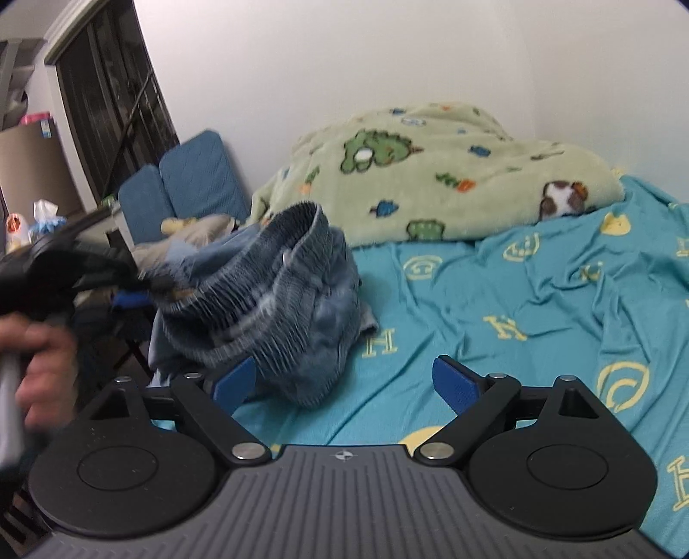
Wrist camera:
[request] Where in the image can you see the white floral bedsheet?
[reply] not in this picture
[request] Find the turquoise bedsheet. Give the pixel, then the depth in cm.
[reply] (495, 310), 34.7cm
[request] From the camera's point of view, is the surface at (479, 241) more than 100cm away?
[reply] no
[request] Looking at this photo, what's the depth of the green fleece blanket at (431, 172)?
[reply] 60.1cm
